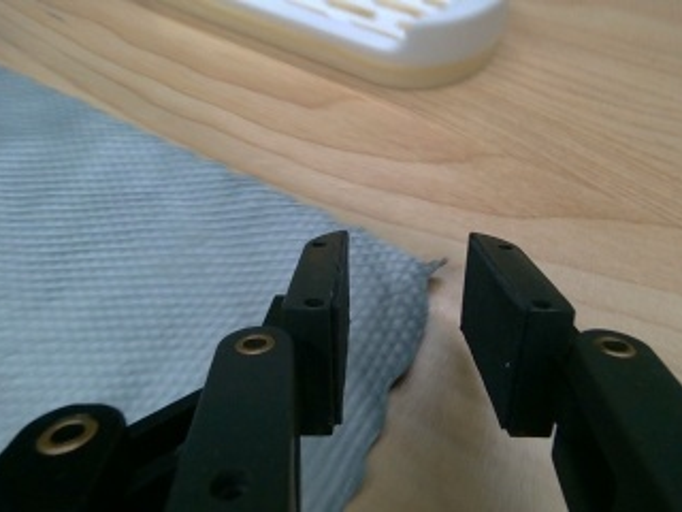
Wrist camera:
viewer distance to pixel 305,84	17.7 centimeters
depth order pixel 348,188 vs pixel 197,385 - farther	pixel 348,188
pixel 403,50 to pixel 348,188 dist	5.4 centimeters
